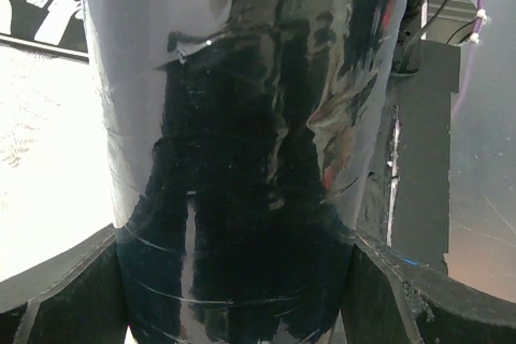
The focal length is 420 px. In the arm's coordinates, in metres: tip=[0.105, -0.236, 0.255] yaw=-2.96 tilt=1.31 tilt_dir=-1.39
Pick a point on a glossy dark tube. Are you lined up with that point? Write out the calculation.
Glossy dark tube: at (243, 28)
Spot straight below the gripper: (237, 225)
Error right in the picture ≈ 0.001 m
Error up in the picture ≈ 0.003 m
Picture right, in the arm's axes = (cos(yaw), sin(yaw)) = (cos(-2.96), sin(-2.96)) = (-0.984, -0.181)
Picture up, in the arm's axes = (-sin(yaw), cos(yaw)) = (0.181, -0.984)
Move = error right × picture right + error up × picture up = 0.001 × (-0.984, -0.181) + 0.003 × (0.181, -0.984) = (0.000, -0.003) m
Goal = tip + move = (0.105, -0.236) + (0.000, -0.003) = (0.105, -0.239) m
Length of the move = √(0.000² + (-0.003)²) = 0.003 m
Lined up (within 0.02 m)? 0.003 < 0.02, so yes
